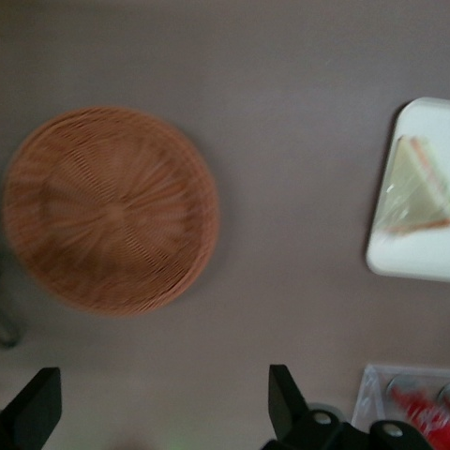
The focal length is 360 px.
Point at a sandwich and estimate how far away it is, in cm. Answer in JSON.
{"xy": [417, 187], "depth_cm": 55.5}
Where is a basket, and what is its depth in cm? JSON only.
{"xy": [112, 209], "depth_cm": 53.3}
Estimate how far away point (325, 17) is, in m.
0.503
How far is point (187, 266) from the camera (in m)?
0.526
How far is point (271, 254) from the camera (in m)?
0.569
